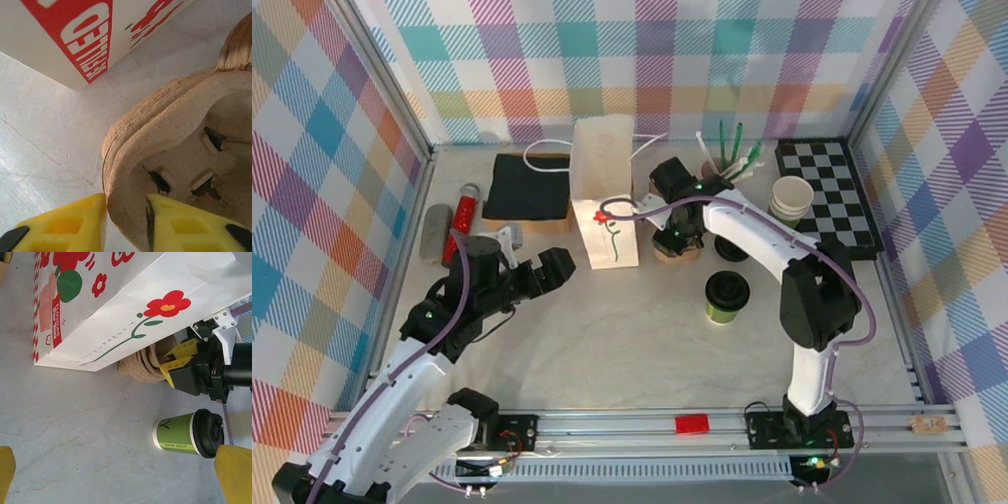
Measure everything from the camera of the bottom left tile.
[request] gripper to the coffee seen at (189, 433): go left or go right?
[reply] Right.
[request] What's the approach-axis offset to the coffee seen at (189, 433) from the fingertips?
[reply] 21.6 cm.
